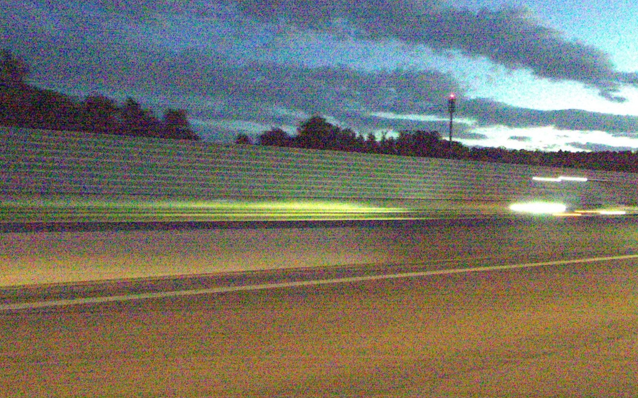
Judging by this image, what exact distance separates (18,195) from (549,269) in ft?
78.6

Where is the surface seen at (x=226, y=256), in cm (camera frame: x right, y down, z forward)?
(-172, 102, 894)

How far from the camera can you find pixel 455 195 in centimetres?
3750

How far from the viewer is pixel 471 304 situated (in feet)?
22.5

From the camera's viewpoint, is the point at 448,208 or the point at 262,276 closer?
the point at 262,276

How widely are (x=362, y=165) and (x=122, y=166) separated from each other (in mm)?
15426

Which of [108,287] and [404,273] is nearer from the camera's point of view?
[108,287]

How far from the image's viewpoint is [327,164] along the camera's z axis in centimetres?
3194

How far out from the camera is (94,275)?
784 centimetres

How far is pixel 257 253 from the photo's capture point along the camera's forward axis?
923cm

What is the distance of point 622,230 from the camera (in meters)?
15.1

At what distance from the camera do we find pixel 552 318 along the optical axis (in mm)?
6079

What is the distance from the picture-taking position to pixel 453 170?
37.3 meters

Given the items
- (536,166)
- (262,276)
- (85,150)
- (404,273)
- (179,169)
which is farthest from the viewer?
(536,166)

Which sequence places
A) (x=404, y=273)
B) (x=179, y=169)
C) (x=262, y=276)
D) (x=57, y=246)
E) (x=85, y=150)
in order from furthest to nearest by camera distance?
(x=179, y=169)
(x=85, y=150)
(x=404, y=273)
(x=262, y=276)
(x=57, y=246)

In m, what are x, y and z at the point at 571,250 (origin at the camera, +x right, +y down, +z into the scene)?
(7.32, 1.42, 13.56)

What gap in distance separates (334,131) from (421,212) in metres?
33.1

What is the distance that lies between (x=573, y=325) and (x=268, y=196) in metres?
25.1

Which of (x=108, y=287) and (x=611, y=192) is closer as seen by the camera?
(x=108, y=287)

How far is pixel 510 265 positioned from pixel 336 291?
5.38 m

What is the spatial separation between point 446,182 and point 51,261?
3269cm

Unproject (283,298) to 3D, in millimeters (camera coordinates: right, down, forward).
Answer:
(-534, 1433, 7211)

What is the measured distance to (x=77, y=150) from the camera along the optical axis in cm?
2508
